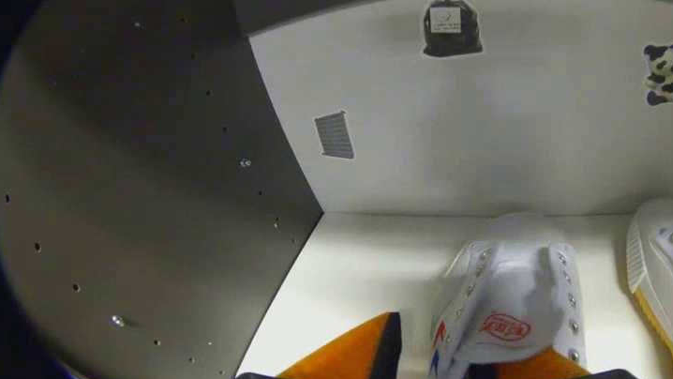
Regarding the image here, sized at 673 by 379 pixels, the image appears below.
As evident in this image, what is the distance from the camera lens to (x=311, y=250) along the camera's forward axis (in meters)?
0.277

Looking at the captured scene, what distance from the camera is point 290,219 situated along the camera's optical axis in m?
0.263

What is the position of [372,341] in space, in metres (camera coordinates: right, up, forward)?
(0.012, -0.084, 0.129)

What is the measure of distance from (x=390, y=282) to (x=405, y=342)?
57 millimetres

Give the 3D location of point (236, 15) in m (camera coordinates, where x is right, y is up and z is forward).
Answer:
(-0.089, 0.143, 0.184)

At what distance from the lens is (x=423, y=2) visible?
13.4cm

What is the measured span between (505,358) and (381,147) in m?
0.178

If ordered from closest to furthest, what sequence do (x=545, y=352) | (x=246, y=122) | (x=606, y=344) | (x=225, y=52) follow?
(x=545, y=352)
(x=606, y=344)
(x=225, y=52)
(x=246, y=122)

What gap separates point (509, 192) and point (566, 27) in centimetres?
14.4

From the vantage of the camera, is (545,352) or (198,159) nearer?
(545,352)

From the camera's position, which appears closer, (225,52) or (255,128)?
(225,52)

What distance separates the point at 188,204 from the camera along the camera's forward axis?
0.174m

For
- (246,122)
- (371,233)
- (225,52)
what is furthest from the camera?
(371,233)

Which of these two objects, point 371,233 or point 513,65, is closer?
point 513,65

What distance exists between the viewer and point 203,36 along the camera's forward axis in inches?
6.45

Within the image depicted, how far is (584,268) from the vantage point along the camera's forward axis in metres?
0.155

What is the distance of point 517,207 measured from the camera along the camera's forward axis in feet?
0.676

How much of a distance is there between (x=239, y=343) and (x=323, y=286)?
0.092 metres

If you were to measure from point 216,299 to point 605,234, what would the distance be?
0.301 meters

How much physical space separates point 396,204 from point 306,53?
15.9cm

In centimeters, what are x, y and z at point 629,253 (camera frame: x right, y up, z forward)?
(19.2, -5.7, 12.6)

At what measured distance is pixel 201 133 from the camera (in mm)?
179

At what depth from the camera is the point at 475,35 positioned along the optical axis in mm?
134
